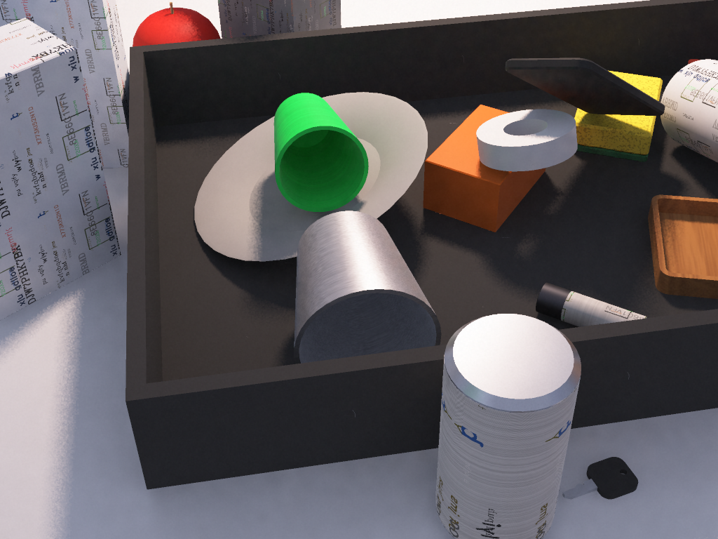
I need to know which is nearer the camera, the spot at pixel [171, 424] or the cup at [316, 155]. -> the spot at pixel [171, 424]
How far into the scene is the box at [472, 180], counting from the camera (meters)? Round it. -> approx. 0.73 m
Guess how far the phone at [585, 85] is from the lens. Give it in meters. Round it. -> approx. 0.73 m
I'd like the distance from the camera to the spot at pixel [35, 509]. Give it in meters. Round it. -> approx. 0.56 m
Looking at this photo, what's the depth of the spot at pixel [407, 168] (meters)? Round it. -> approx. 0.71 m
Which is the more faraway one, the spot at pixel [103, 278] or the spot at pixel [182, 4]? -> the spot at pixel [182, 4]
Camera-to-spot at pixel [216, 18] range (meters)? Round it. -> approx. 1.03 m
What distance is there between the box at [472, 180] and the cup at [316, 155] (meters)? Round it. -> approx. 0.13 m
